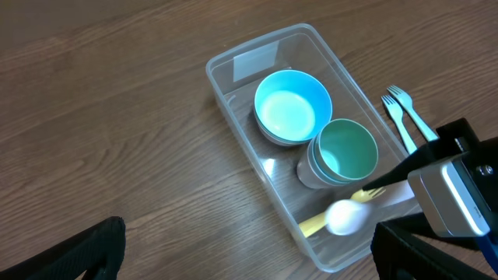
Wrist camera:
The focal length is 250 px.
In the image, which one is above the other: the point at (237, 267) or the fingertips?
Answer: In the image, the fingertips are above the point at (237, 267).
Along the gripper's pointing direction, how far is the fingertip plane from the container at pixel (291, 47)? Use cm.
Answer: About 37.7 centimeters, forward only.
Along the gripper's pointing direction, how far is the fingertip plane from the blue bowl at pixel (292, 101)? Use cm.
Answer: About 35.1 centimeters, forward only.
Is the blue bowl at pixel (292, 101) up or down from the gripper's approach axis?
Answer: To aim directly at the blue bowl at pixel (292, 101), the end effector must shift, in its own frame, down.
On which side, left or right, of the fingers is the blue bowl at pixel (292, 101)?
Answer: right
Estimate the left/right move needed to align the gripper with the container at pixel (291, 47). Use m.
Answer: 0.069 meters to the right to line up with the container at pixel (291, 47).
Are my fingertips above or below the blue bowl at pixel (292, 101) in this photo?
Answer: In the photo, the fingertips are below the blue bowl at pixel (292, 101).
